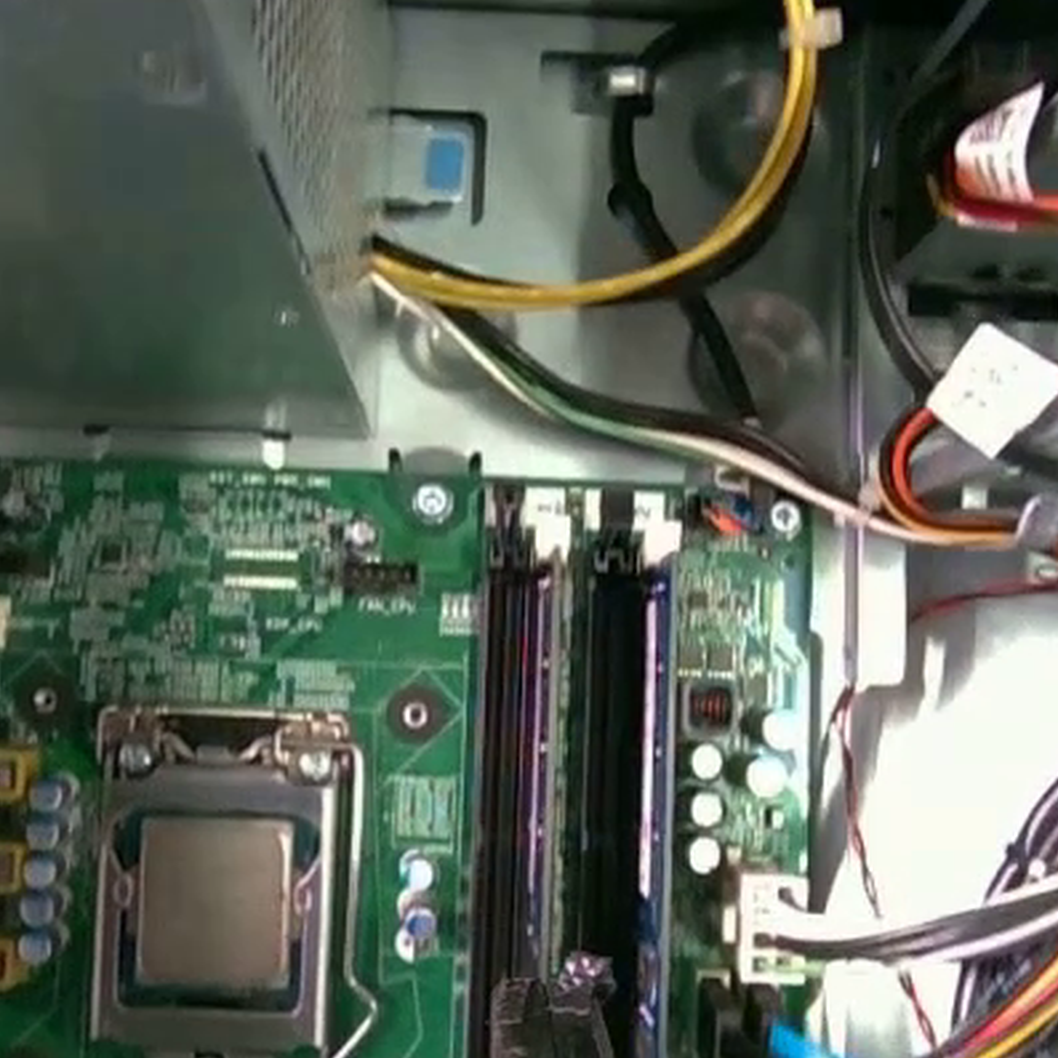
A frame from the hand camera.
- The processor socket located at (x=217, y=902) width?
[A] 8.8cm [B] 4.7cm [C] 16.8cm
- [B]
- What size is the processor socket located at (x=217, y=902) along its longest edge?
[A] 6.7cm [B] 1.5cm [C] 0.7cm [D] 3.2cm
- [A]
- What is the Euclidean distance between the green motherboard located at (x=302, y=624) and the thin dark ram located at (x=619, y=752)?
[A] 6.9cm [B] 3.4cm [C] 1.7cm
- [A]
